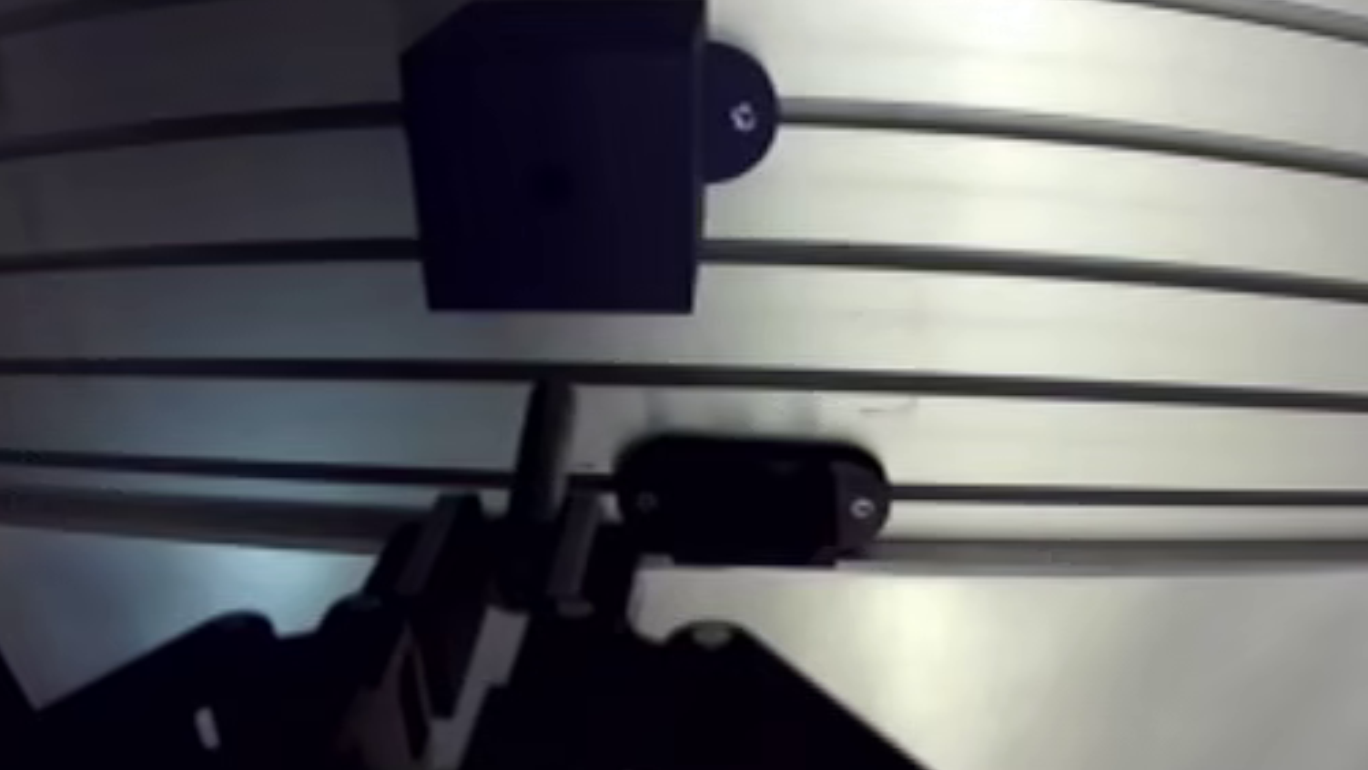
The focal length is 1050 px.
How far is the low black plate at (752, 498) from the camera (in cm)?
41.0
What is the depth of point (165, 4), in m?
0.30
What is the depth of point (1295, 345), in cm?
35.6
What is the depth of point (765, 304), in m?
0.36
